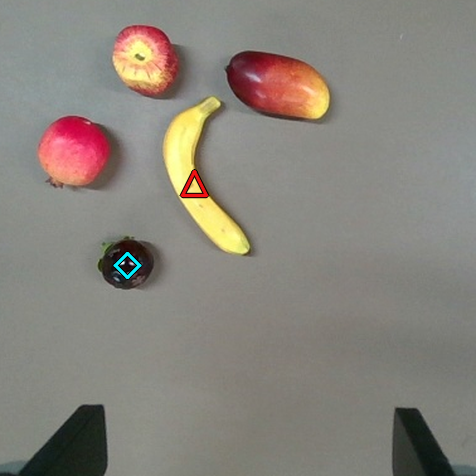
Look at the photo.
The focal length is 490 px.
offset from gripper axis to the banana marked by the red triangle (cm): left by 9, up by 10
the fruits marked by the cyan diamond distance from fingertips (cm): 44
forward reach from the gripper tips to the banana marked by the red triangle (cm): 42
